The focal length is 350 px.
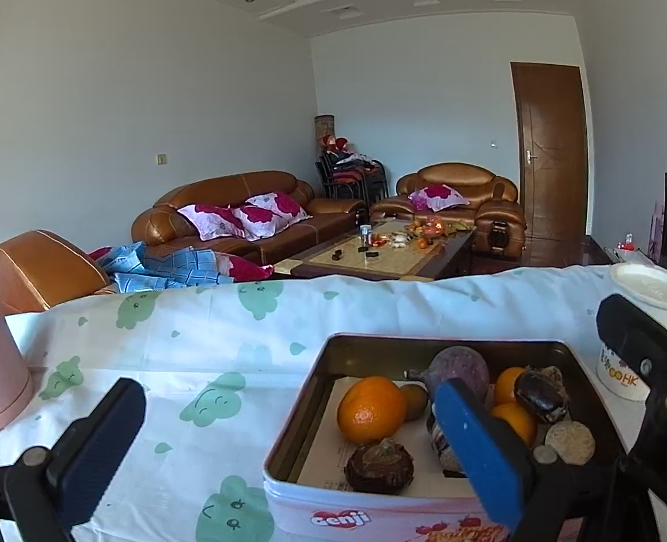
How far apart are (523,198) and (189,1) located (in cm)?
420.0

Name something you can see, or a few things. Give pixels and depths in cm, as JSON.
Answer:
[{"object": "pink tin box", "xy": [356, 518], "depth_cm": 13.5}, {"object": "purple fruit", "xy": [459, 368], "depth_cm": 22.0}]

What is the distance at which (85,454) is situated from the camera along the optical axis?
58 mm

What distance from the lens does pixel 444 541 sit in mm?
131

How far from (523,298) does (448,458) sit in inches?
7.67

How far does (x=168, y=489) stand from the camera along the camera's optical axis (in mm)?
172

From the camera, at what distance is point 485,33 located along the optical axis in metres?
3.21

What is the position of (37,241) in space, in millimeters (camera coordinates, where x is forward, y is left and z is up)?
(990, 1128, 127)

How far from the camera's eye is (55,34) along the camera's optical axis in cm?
147.8

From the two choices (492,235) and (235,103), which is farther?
(235,103)

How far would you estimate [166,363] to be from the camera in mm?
291

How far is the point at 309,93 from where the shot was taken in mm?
4260

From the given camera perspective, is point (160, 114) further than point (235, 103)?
No

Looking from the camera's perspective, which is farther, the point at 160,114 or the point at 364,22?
the point at 364,22

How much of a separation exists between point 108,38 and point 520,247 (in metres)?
3.93

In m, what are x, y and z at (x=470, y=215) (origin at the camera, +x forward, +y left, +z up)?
(3.100, -1.296, 0.520)

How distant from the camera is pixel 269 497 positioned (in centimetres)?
14.6

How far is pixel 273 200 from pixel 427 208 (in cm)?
147.2
